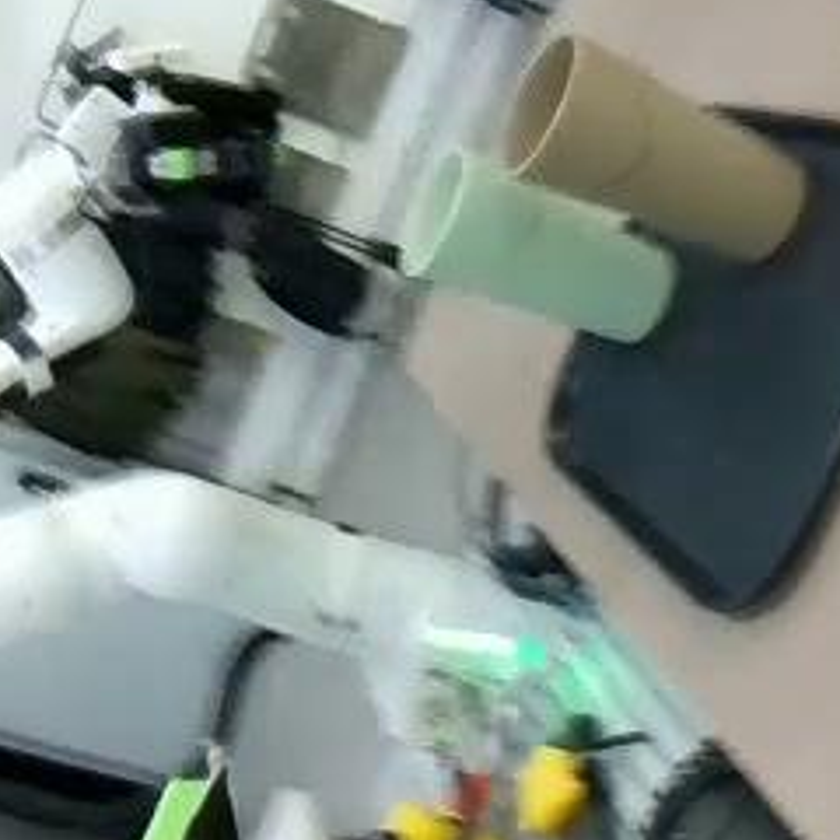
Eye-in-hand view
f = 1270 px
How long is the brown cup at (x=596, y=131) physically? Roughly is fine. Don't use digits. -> One hundred seventy-three millimetres.
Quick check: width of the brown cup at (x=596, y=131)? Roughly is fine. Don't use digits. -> Sixty-eight millimetres.
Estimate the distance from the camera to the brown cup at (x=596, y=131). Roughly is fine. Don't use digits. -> Six hundred thirty millimetres.
